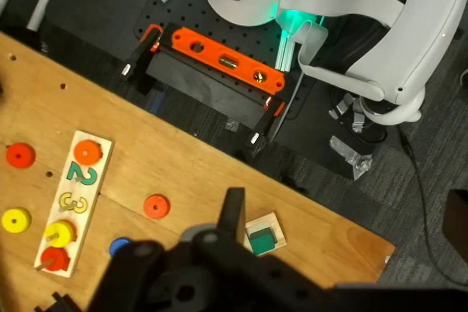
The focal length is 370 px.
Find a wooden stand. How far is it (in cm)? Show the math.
Pixel: (90, 190)
Edges: (52, 273), (95, 135)
Apparent size = sqrt((95 - 52)^2 + (273 - 135)^2) = 145 px
Real size ≈ 21.0 cm
Depth = focal length * real size / apparent size = 370 * 21.0 / 145 = 53.6 cm
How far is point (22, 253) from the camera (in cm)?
56.2
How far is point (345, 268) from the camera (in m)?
0.580
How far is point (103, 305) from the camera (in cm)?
8.5
